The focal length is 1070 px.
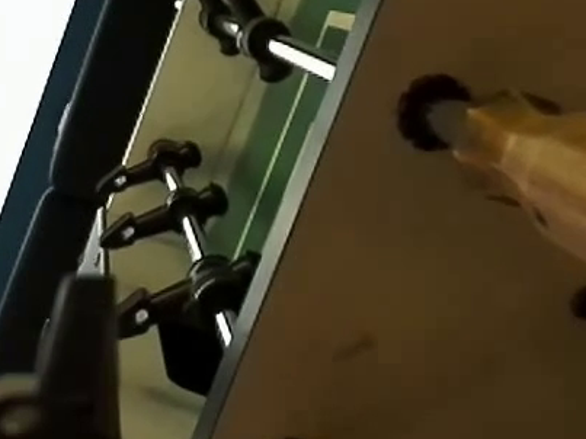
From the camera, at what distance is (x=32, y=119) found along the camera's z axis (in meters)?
3.993

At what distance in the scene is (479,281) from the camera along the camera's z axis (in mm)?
413

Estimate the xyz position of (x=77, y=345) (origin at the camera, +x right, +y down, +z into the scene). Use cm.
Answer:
(-2.7, 1.6, 13.1)

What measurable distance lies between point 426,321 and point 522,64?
0.102m

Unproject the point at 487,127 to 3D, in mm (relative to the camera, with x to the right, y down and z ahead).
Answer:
(54, -26, 304)

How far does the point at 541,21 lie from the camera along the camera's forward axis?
0.393 m

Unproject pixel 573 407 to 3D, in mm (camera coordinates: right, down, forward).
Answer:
(109, 74, 433)

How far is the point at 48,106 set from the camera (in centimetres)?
399.8

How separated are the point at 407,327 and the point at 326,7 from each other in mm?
622

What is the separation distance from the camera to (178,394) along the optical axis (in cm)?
67.7

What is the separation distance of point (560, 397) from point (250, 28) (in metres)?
0.412

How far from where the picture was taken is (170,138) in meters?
1.136

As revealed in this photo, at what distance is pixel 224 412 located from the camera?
1.338ft

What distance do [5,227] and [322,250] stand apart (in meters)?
3.840

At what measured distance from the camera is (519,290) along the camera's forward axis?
0.417 meters

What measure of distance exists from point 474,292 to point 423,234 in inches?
1.24

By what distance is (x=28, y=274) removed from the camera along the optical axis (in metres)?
3.200

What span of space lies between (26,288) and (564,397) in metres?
2.926
